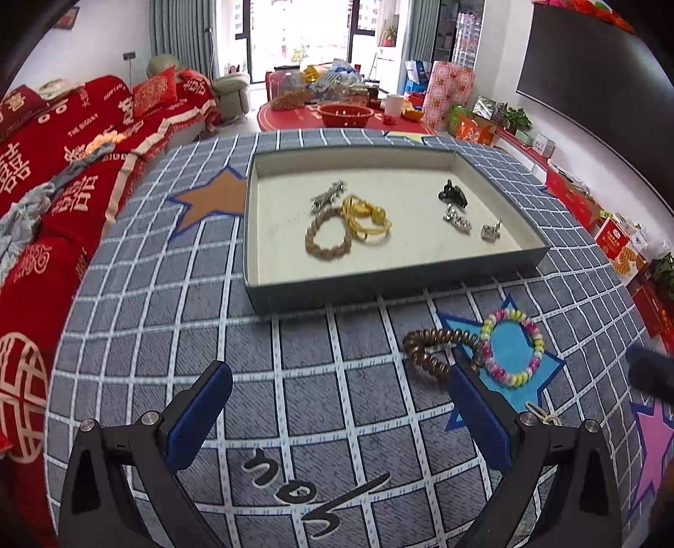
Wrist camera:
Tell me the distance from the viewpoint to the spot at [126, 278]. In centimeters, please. It's 19.2 centimeters away.
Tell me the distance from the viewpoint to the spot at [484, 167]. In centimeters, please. It's 38.0 centimeters away.
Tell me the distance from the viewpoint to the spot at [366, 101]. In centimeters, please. It's 91.6 centimeters away.
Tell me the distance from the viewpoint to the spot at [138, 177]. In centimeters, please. It's 75.7 centimeters away.
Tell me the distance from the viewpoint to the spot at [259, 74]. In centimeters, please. It's 310.5 centimeters away.
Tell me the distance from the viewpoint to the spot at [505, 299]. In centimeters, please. It's 19.9 centimeters away.
